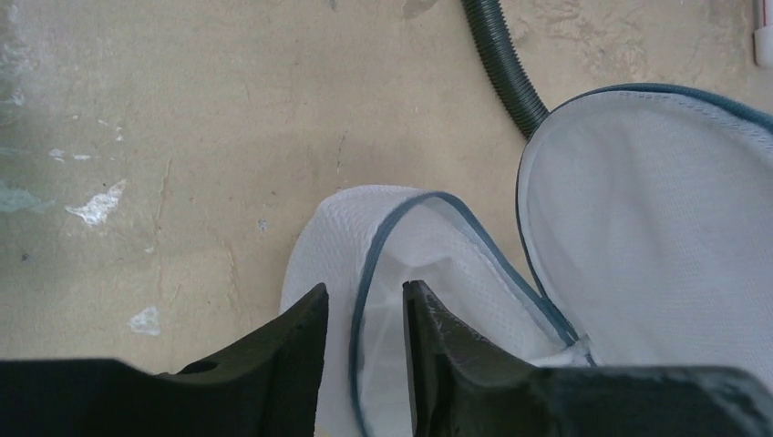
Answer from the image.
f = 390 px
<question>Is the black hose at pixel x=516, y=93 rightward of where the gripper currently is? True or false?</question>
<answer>true</answer>
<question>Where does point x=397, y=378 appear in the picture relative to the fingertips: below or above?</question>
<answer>below</answer>
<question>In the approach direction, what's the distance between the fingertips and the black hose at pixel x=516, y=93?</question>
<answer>201 millimetres</answer>
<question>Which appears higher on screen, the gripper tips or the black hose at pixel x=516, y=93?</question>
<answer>the black hose at pixel x=516, y=93</answer>
